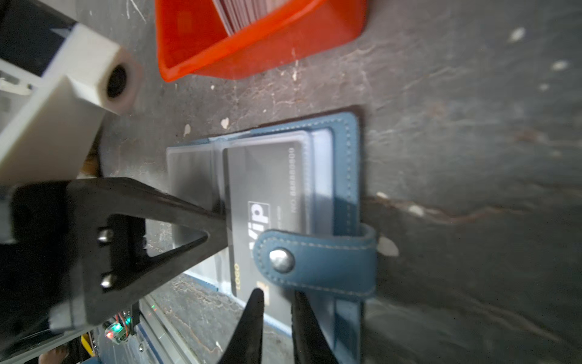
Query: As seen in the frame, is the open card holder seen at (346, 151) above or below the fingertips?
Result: Above
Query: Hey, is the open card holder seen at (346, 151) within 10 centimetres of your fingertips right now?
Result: Yes
